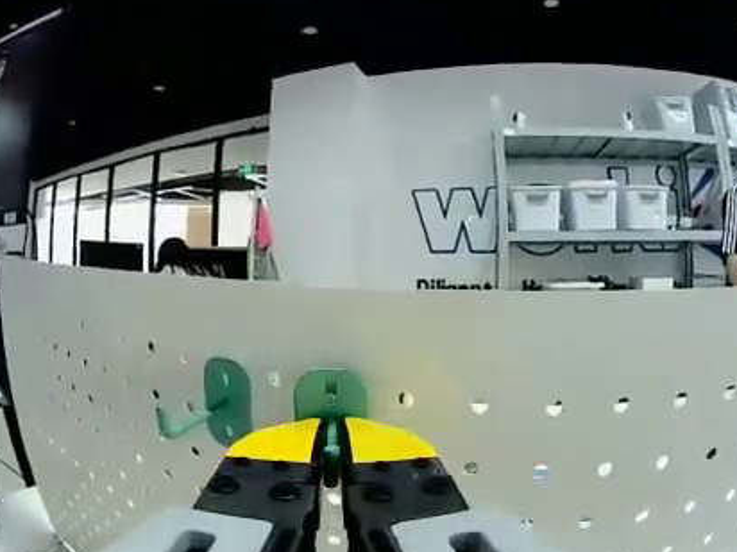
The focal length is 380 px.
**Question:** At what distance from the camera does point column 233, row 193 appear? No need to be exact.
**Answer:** 11 ft.

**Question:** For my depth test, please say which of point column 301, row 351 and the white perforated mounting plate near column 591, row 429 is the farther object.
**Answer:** Point column 301, row 351.

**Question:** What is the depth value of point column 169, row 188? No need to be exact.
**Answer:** 12 ft.

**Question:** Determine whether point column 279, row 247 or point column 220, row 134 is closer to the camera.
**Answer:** Point column 279, row 247.

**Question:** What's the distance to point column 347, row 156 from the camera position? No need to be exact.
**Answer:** 9 ft.

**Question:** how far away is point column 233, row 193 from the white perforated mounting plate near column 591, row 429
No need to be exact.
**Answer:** 12 ft.

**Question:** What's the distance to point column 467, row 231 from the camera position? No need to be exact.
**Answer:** 8 ft.

